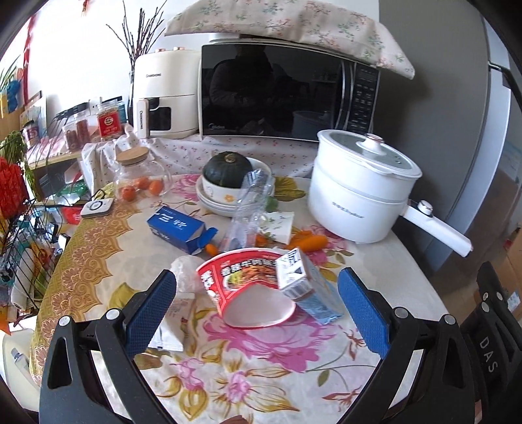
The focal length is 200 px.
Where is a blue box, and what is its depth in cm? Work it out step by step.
Location: (187, 233)
Edge pixels: (172, 245), (187, 215)
Apparent size = √((187 − 172)² + (245 − 215)²) = 34 px
Physical size ≈ 6.0 cm
Depth = focal length × physical size / apparent size = 200 × 6.0 / 34 = 35.3 cm
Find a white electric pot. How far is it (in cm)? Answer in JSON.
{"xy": [363, 181], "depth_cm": 29.5}
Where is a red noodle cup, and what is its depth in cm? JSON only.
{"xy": [240, 280], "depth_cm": 21.4}
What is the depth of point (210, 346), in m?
0.215
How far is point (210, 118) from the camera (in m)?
0.440
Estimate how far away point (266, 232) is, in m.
0.340
